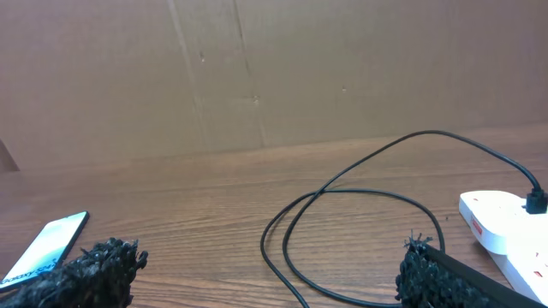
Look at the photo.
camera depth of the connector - 0.249 m
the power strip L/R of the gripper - right
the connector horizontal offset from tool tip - 0.240 m right
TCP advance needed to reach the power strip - 0.133 m
